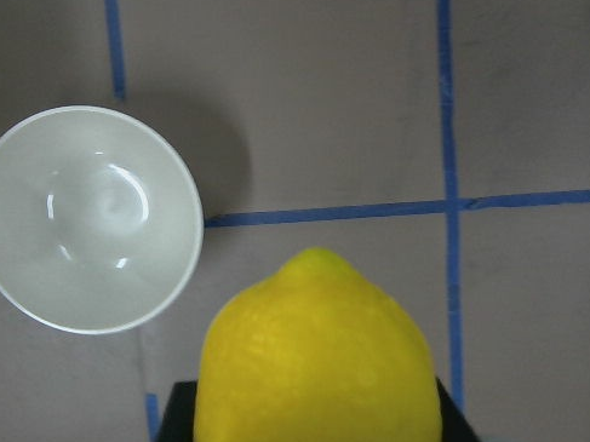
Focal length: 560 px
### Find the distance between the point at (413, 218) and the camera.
0.439 m

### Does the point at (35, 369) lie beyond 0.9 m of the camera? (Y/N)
N

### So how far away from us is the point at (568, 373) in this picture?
0.467 m

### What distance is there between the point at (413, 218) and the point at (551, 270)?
0.117 m

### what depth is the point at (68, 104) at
0.416 m

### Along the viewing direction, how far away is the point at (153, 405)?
0.456 m

